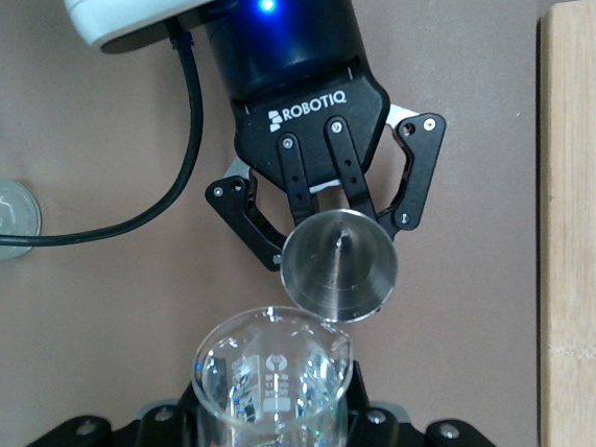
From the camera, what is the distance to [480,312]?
0.302m

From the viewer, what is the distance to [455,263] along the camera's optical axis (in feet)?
0.993

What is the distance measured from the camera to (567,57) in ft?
0.865

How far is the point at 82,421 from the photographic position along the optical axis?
10.7cm

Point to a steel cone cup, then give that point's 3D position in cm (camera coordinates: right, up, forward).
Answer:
[340, 267], at (1.7, -1.8, 15.8)

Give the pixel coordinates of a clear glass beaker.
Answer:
[270, 384]

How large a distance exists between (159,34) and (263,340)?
0.120m

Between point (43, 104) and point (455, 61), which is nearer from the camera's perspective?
point (455, 61)

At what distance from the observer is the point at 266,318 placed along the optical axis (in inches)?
6.40

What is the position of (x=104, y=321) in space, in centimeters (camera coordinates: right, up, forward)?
(-17.1, -8.6, 35.8)

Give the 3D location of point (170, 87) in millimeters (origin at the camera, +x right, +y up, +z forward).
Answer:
(-102, 109, 329)

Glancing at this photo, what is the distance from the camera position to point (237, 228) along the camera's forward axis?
0.638ft

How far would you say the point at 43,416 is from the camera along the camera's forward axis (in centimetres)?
37.7

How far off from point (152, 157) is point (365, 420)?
28.7cm

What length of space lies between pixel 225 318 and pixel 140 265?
8.6cm

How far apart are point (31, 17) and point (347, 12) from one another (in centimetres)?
31.8

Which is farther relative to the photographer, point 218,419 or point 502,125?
point 502,125

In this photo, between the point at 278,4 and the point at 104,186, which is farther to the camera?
the point at 104,186

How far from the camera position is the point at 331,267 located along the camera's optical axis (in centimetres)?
15.9
